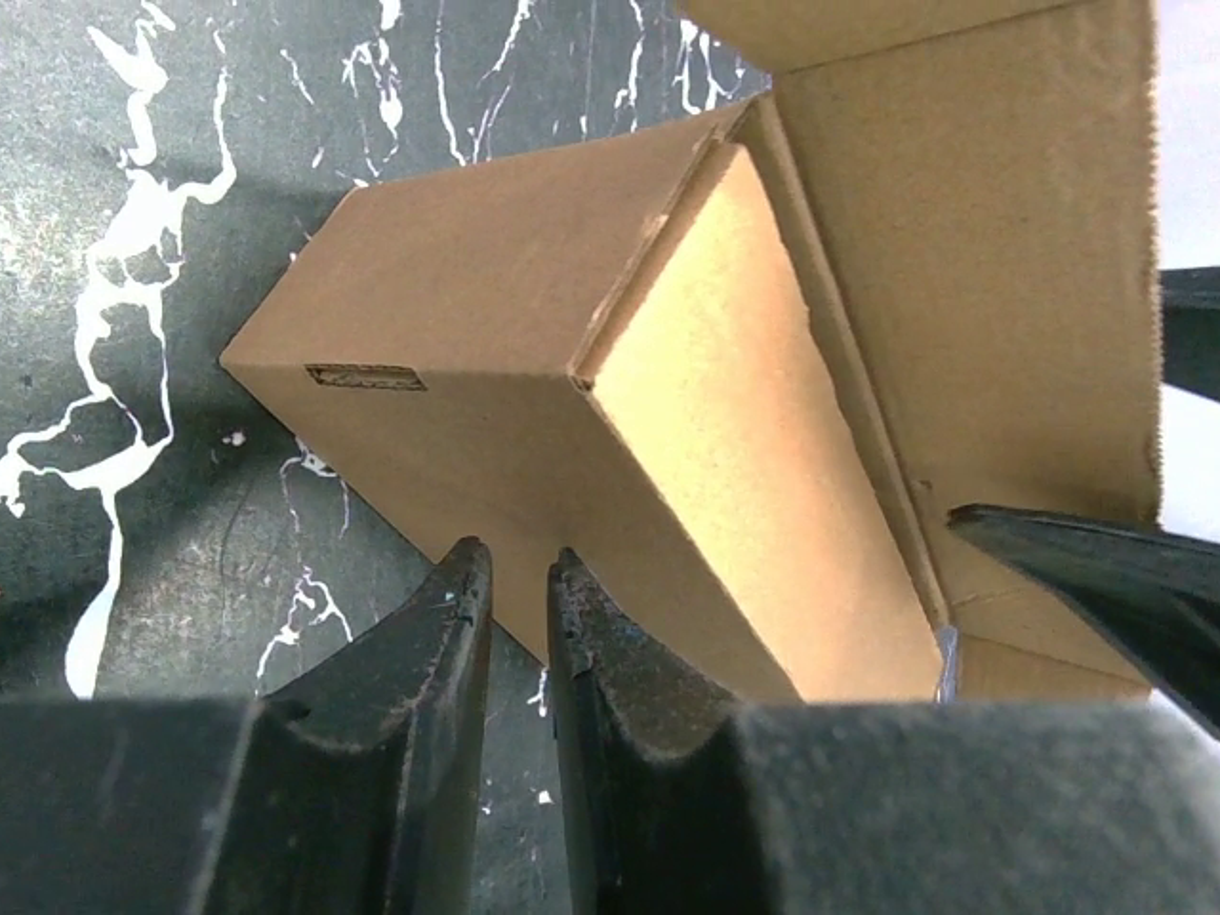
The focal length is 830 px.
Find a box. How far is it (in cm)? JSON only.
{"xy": [759, 328], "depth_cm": 13.0}
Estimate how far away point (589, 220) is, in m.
0.120
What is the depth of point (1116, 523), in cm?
15.2
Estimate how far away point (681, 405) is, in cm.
11.6
